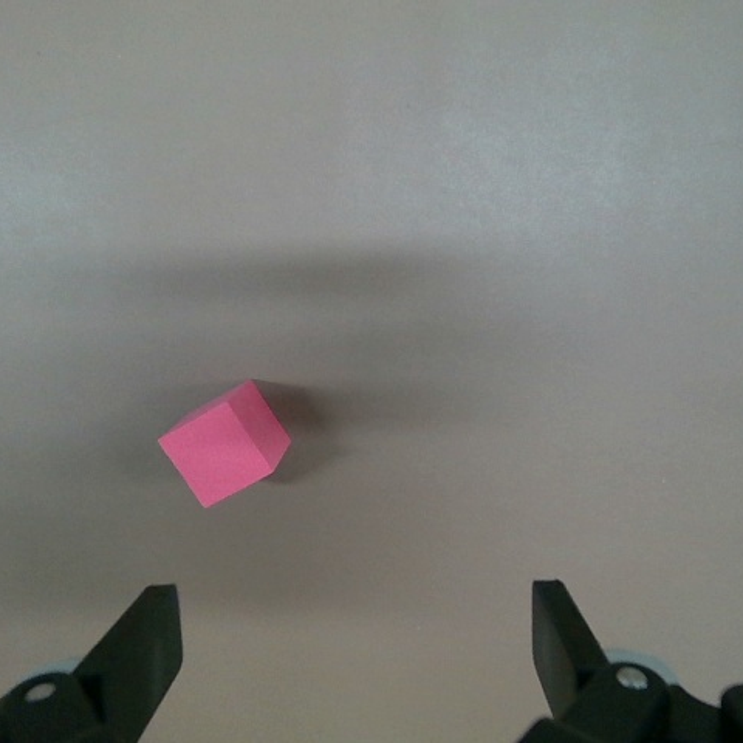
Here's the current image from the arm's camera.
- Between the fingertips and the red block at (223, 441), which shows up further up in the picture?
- The red block at (223, 441).
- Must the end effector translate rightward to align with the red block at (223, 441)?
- No.
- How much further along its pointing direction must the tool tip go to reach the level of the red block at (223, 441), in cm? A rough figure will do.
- 25 centimetres.
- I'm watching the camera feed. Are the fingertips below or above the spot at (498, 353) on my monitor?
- Below.
